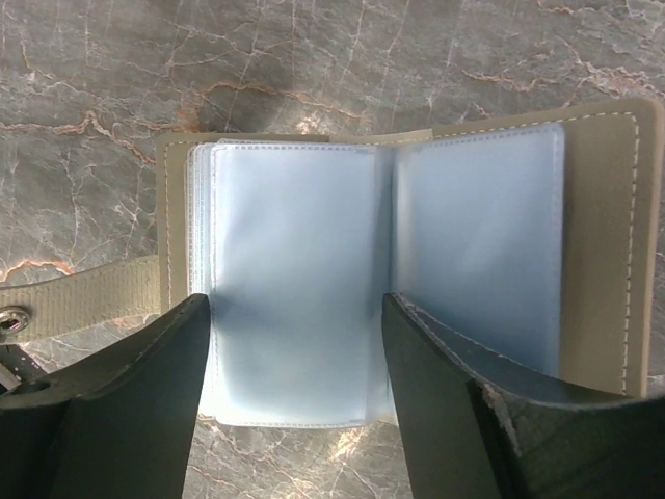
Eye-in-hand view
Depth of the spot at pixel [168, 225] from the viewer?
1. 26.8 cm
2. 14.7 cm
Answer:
2.
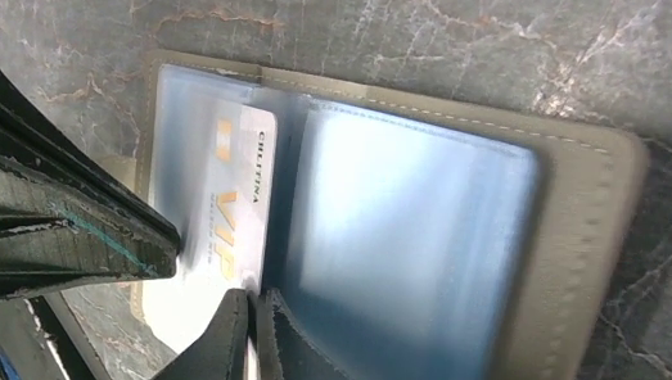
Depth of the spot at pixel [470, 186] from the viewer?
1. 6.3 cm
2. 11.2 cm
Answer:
2.
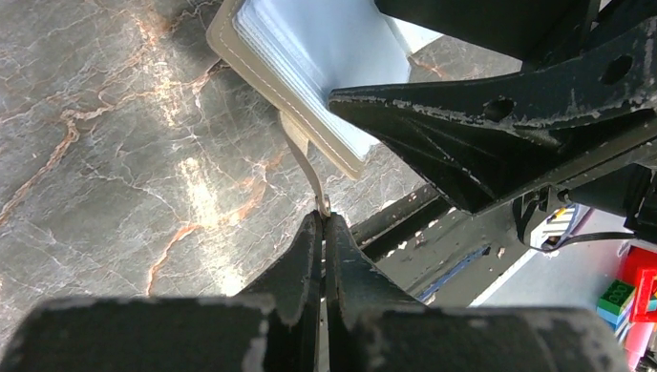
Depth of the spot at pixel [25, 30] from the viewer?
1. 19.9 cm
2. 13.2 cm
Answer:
2.
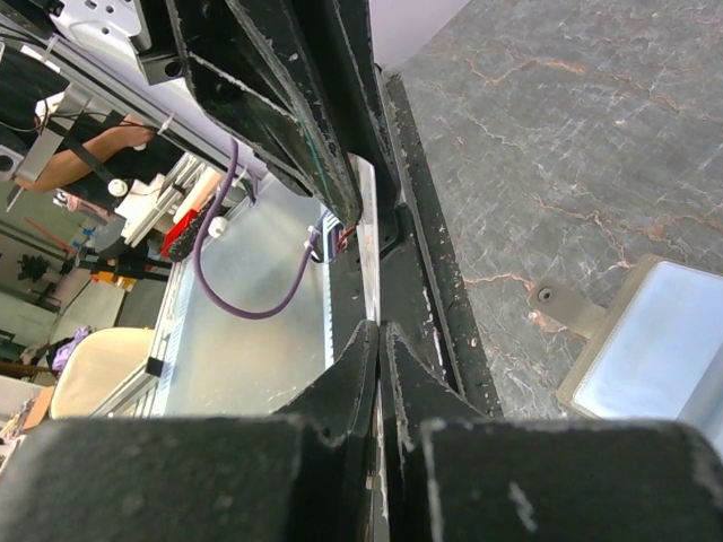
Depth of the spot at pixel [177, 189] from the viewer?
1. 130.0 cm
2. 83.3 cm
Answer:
1.
